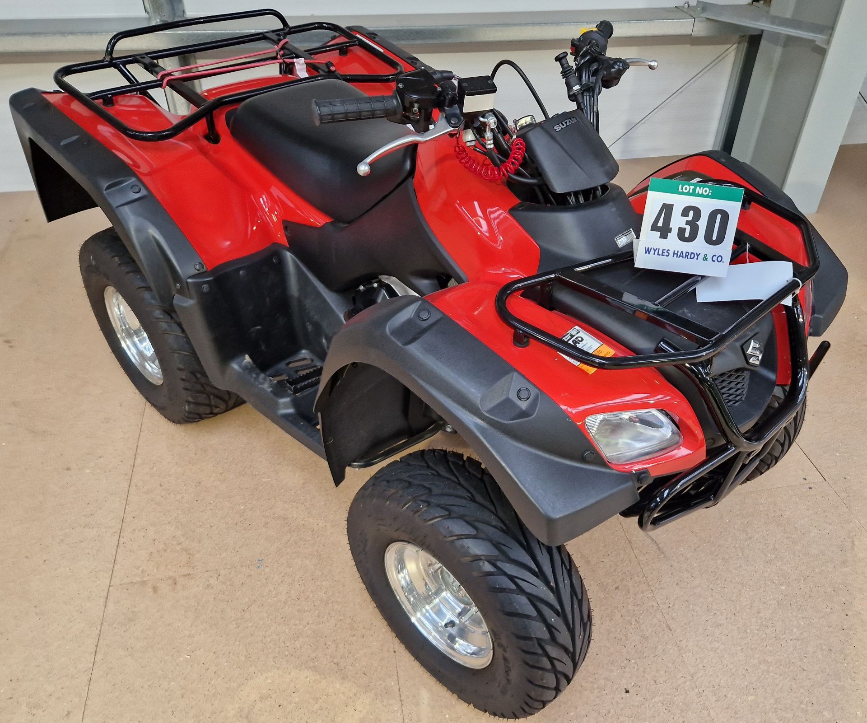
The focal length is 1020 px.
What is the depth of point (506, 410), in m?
1.71
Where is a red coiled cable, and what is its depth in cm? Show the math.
Pixel: (487, 163)
Edges: (460, 162), (523, 160)
Span in pixels = √((523 − 460)² + (162 − 160)²) = 63 px
Actual span ≈ 12.2 cm
Distance from the camera = focal length × actual span ÷ span in pixels = 1020 × 12.2 ÷ 63 = 197.5 cm
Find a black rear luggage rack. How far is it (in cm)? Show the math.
Pixel: (205, 46)
Edges: (59, 87), (376, 46)
Span in pixels = √((376 − 59)² + (87 − 46)²) = 320 px
Actual span ≈ 82.1 cm
Distance from the camera = focal length × actual span ÷ span in pixels = 1020 × 82.1 ÷ 320 = 261.7 cm
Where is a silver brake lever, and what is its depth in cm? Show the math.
Pixel: (406, 141)
Edges: (356, 167), (459, 128)
Span in pixels = √((459 − 356)² + (167 − 128)²) = 110 px
Actual span ≈ 19.7 cm
Distance from the camera = focal length × actual span ÷ span in pixels = 1020 × 19.7 ÷ 110 = 182.7 cm
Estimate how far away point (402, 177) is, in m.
2.16
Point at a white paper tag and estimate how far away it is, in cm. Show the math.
Pixel: (688, 227)
Edges: (635, 256), (743, 195)
Span in pixels = √((743 − 635)² + (256 − 195)²) = 124 px
Actual span ≈ 22.2 cm
Distance from the camera = focal length × actual span ÷ span in pixels = 1020 × 22.2 ÷ 124 = 182.6 cm
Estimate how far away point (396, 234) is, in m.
2.19
